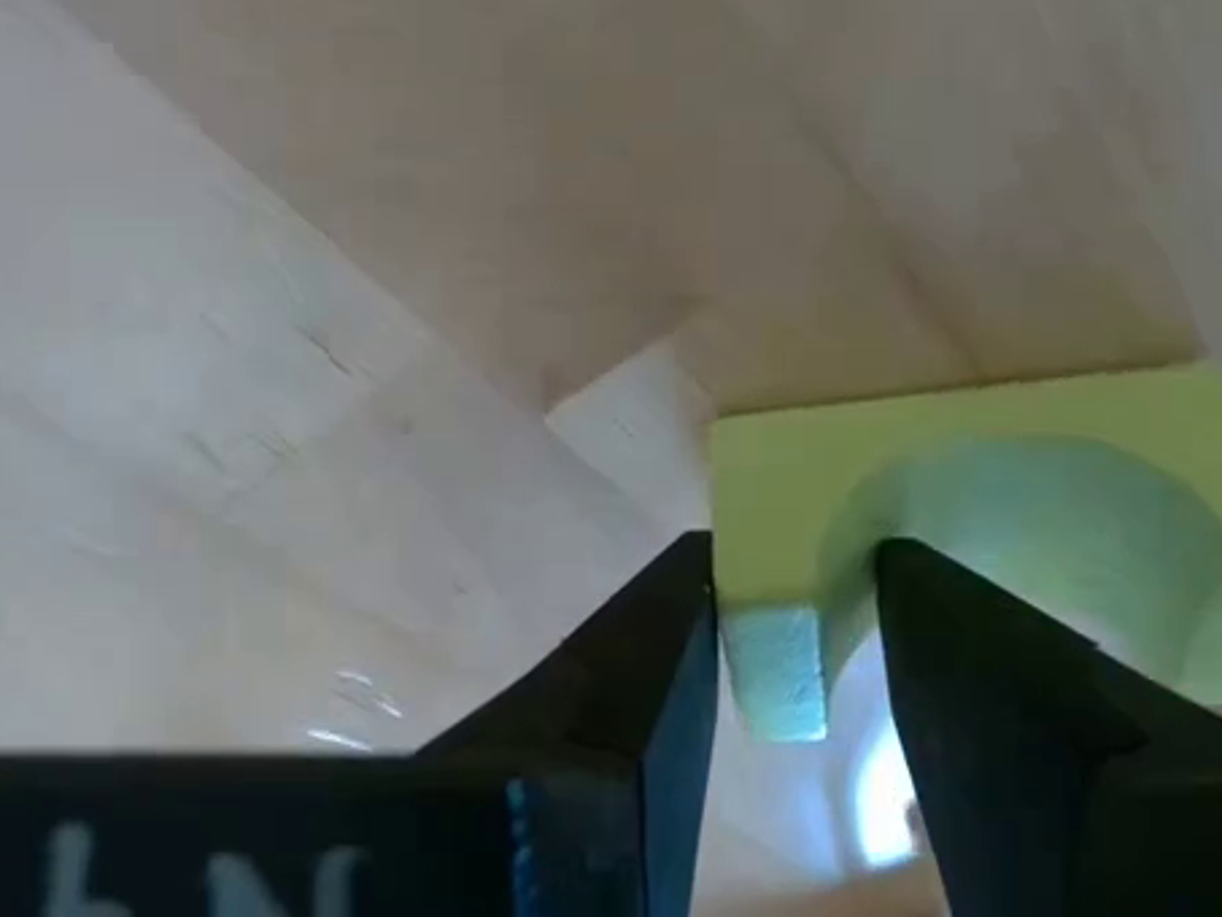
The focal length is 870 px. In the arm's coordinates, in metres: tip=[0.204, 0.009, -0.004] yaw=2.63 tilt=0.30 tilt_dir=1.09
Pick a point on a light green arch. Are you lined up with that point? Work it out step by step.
Light green arch: at (1015, 554)
Spot straight below the gripper: (803, 577)
Error right in the image ~ 0.027 m
Error up in the image ~ 0.004 m
Image right, in the arm's axes = (cos(yaw), sin(yaw)) = (cos(2.63), sin(2.63)) = (-0.872, 0.490)
Image up, in the arm's axes = (-sin(yaw), cos(yaw)) = (-0.490, -0.872)
Move = error right * image right + error up * image up = 0.027 * (-0.872, 0.490) + 0.004 * (-0.490, -0.872) = (-0.026, 0.010) m
Goal = tip + move = (0.204, 0.009) + (-0.026, 0.010) = (0.178, 0.019) m
Distance to move = sqrt((-0.026)**2 + 0.010**2) = 0.028 m
Lined up (within 0.02 m)? 0.028 >= 0.02, so no
